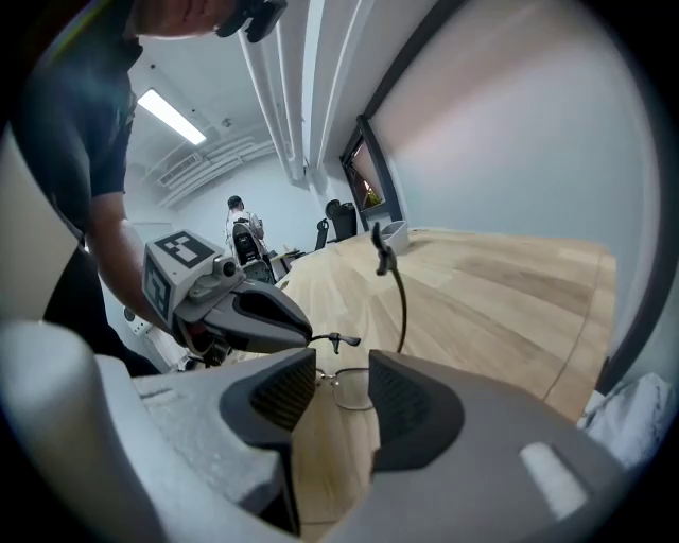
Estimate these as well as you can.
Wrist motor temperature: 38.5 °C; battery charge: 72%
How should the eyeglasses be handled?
Hold them gently by the frame, and avoid bending the arms or touching the lenses.

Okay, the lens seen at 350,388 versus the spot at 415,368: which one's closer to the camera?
spot at 415,368

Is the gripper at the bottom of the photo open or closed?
It is open, with a gap between its two jaws.

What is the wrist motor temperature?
The wrist motor temperature is 38.5 °C.

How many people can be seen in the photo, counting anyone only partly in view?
Two people

